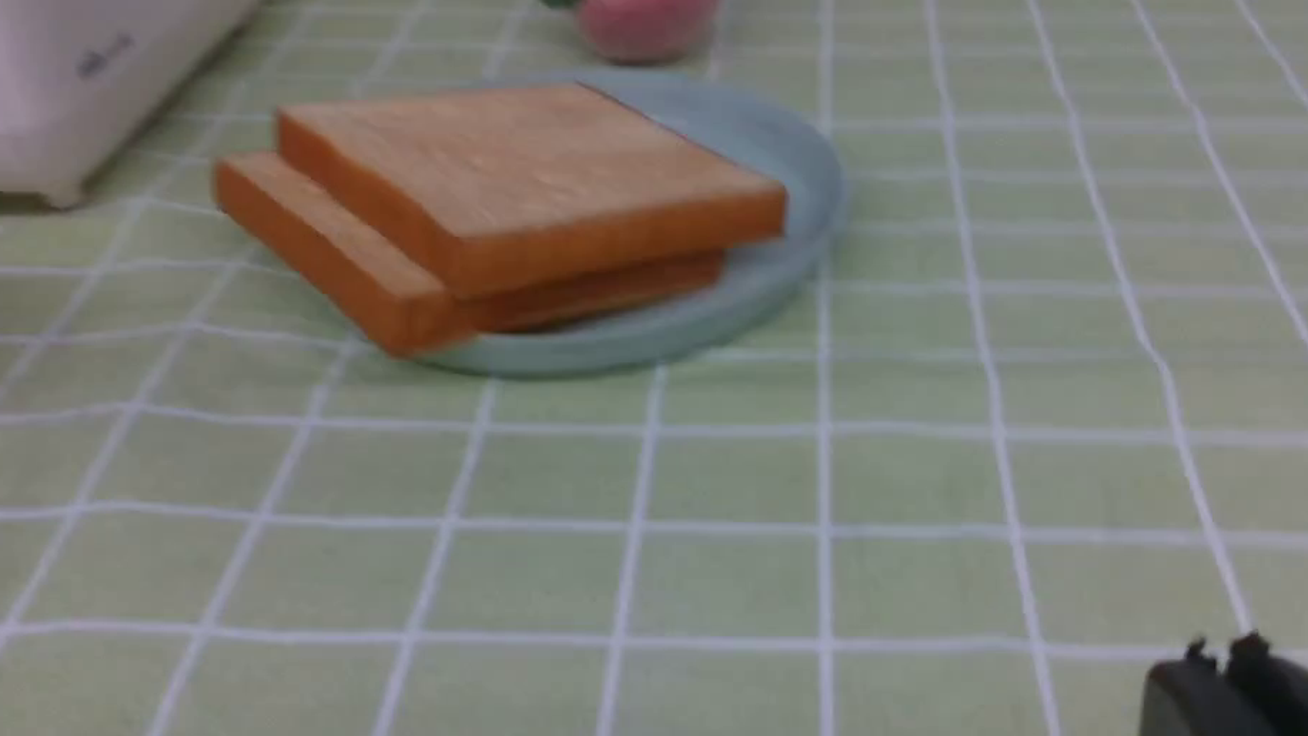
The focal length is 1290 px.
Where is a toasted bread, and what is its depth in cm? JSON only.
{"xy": [532, 188], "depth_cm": 37.4}
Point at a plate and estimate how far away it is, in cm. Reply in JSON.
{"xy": [716, 114], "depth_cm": 49.3}
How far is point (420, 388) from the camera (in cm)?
37.8
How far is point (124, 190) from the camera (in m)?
0.476
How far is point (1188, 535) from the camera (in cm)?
32.1
